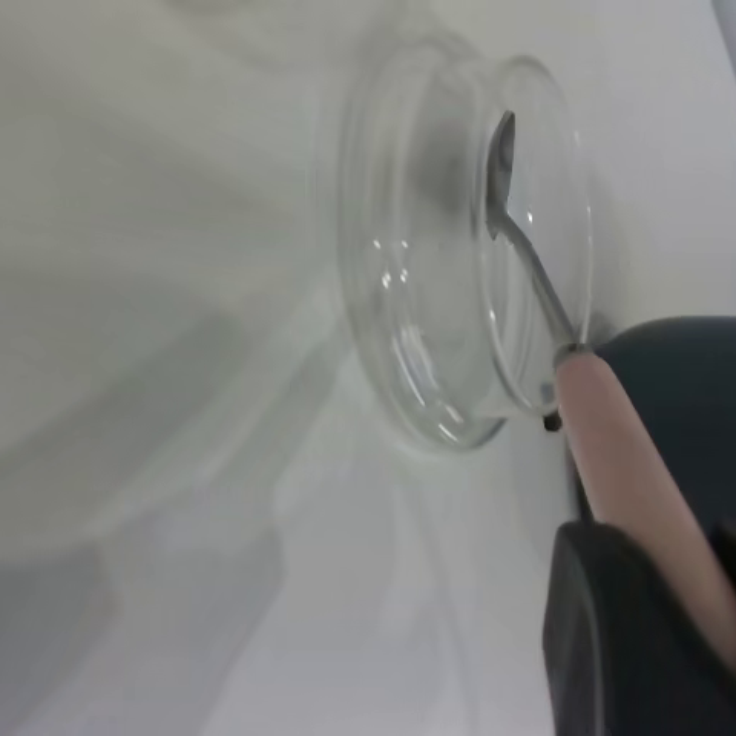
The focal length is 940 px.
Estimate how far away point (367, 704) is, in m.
0.189
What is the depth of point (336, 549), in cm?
18.0
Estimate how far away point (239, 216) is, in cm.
15.4
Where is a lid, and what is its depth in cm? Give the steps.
Location: (454, 259)
Opposite edges: (465, 55), (465, 450)
Size in the image = 450 − 55 = 395 px
Real size ≈ 9.9 cm
Depth = focal length × real size ÷ size in the image = 940 × 9.9 ÷ 395 = 23.6 cm
